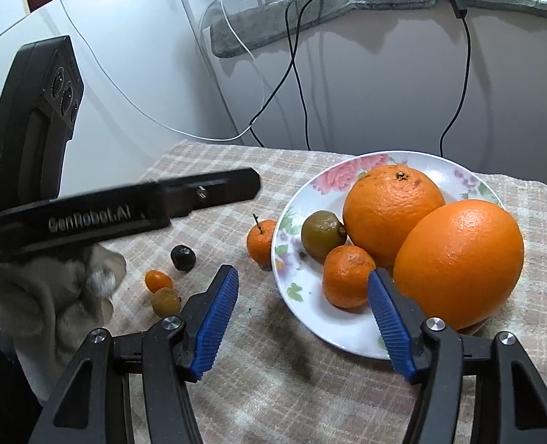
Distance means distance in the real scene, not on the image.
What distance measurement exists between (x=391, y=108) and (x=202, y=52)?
15.95 inches

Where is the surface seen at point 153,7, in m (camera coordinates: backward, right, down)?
(-0.343, -0.246, -0.401)

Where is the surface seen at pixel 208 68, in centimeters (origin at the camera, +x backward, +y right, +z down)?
(-49.6, -15.1, -33.1)

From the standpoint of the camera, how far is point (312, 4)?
0.939 feet

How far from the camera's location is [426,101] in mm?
313

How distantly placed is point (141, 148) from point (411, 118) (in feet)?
1.555

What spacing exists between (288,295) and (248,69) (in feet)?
1.490

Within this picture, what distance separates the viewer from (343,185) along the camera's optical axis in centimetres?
22.4

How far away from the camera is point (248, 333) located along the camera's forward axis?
0.607ft

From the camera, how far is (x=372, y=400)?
12.5 cm

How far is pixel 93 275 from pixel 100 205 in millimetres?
73

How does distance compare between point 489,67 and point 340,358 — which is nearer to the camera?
point 340,358

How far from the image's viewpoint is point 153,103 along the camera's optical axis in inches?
16.91

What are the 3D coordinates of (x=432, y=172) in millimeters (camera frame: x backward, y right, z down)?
(-194, 135, -42)

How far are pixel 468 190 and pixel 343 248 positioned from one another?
121 mm

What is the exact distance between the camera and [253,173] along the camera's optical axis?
0.143 meters

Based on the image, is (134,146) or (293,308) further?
(134,146)

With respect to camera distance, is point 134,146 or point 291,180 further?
point 134,146

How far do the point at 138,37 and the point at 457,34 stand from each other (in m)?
0.518

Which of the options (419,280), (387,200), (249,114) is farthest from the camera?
(249,114)

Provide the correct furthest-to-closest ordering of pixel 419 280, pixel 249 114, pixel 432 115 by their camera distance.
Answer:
pixel 249 114 > pixel 432 115 > pixel 419 280

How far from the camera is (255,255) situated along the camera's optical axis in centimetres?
20.9

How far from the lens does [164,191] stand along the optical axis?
89mm
